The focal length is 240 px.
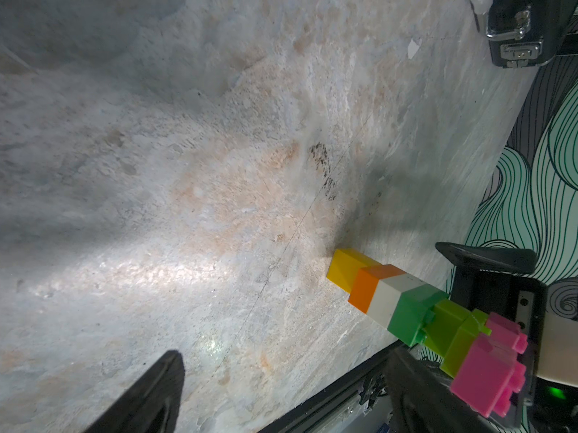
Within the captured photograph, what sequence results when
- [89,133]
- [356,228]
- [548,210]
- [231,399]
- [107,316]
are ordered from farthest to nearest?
[548,210]
[356,228]
[231,399]
[107,316]
[89,133]

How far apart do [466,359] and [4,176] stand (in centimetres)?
23.9

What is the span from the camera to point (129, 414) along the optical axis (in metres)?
0.062

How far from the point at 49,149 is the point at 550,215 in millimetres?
893

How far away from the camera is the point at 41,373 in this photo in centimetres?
11.4

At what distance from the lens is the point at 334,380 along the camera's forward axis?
0.364 metres

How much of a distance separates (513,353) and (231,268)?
18.1cm

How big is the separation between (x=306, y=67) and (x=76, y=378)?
214 mm

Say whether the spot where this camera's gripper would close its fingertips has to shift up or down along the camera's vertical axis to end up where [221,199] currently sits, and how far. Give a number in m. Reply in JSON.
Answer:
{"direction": "up", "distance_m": 0.062}

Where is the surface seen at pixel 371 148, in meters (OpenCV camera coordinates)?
(0.079, -0.061, 0.236)

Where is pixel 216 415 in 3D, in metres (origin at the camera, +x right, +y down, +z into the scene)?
(-0.064, 0.165, 0.210)

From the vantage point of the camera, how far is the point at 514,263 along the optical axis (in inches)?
8.34

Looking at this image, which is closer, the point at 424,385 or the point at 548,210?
the point at 424,385

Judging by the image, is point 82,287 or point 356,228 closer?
point 82,287

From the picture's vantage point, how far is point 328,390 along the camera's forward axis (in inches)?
14.33

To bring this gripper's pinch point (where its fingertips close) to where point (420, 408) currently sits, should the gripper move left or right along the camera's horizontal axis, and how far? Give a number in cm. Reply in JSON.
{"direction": "right", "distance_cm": 4.1}

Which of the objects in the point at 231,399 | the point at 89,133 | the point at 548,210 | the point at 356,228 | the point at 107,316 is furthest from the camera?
the point at 548,210

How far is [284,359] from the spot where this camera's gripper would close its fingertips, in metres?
0.183

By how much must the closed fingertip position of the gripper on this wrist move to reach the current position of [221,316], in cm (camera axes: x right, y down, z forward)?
(-4.8, 1.7, 8.4)

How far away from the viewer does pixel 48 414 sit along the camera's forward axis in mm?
122

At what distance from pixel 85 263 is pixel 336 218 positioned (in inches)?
7.33

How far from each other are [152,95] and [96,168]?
1.54 inches

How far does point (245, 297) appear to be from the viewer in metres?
0.188

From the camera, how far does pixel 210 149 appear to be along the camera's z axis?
0.135 meters

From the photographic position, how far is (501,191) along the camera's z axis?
66.3 cm

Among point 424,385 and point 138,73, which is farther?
point 138,73

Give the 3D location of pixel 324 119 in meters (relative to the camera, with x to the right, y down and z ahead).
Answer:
(0.027, -0.068, 0.184)
